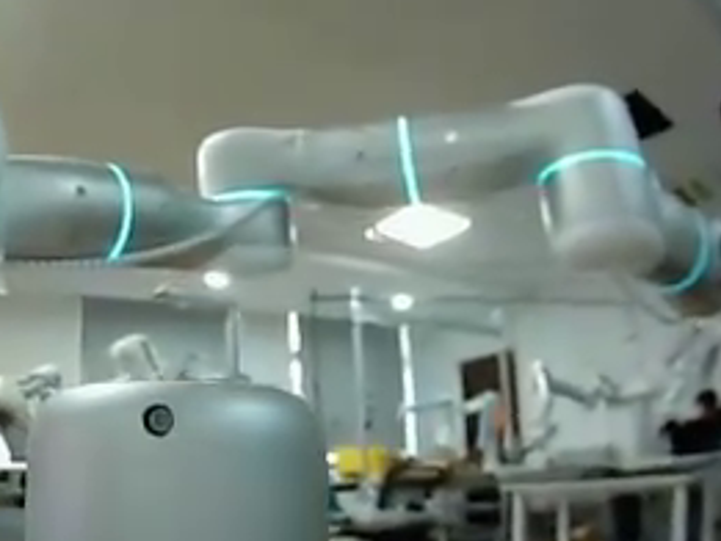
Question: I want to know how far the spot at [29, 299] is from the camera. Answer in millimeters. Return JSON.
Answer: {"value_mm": 4265}

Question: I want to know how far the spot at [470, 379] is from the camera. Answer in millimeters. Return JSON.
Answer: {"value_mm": 5550}

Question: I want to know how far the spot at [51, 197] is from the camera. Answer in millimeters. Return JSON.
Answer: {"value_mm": 430}

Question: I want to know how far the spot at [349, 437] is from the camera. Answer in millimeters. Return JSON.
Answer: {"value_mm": 4956}

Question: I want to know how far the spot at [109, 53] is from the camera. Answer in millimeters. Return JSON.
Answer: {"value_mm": 2276}

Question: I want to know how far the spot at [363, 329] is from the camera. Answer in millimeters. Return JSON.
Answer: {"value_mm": 5231}

